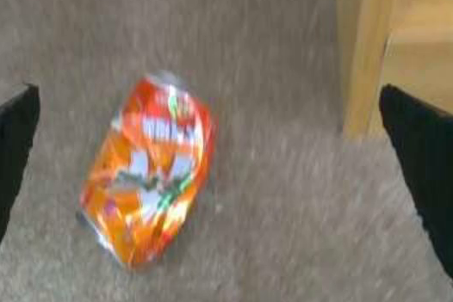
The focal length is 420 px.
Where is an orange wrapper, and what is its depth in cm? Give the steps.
Pixel: (147, 175)
Edges: (101, 147), (196, 194)
Apparent size = sqrt((196 - 101)^2 + (194 - 147)^2) = 106 px
Real size: about 8.2 cm
Distance from the camera = focal length * real size / apparent size = 420 * 8.2 / 106 = 32.5 cm
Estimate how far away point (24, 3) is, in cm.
49.5
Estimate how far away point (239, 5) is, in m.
0.416
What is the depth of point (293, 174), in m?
0.344
